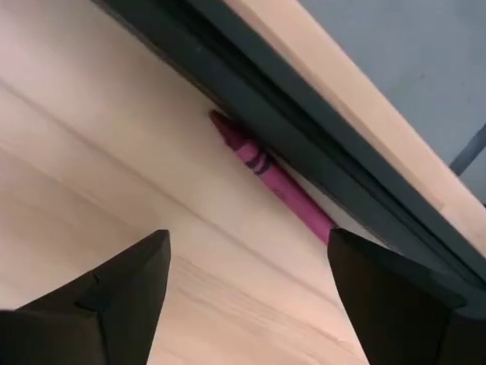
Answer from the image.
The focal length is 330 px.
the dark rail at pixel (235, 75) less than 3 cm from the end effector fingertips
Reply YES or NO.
NO

